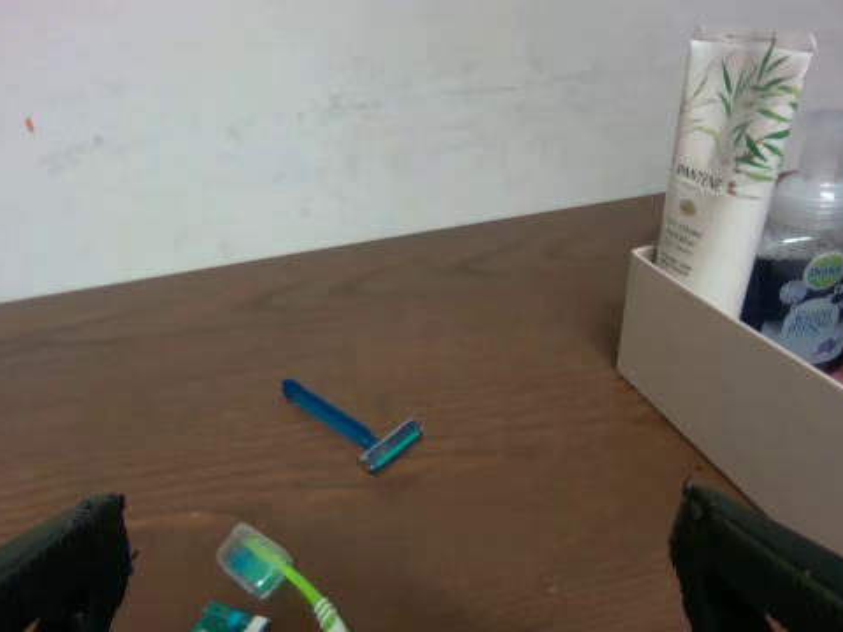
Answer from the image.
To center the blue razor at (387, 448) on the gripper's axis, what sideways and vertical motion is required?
0.1 centimetres left, 14.6 centimetres down
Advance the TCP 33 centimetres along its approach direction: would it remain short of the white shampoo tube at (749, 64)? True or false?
false
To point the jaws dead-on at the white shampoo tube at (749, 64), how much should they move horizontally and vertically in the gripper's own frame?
16.6 centimetres right, 6.2 centimetres up
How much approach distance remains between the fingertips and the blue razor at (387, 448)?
19.8 centimetres
